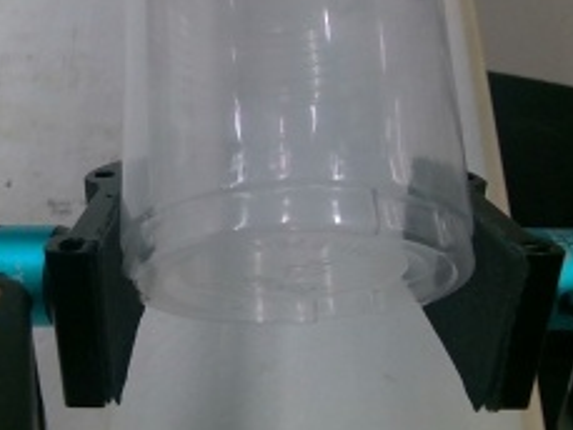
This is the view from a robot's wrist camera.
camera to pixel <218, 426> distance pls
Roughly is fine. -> 18 cm.
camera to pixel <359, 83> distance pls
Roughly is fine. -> 8 cm.
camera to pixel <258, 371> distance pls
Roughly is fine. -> 18 cm.
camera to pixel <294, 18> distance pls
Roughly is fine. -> 8 cm.
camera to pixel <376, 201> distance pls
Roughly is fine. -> 8 cm.
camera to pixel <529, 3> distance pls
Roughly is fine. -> 116 cm.
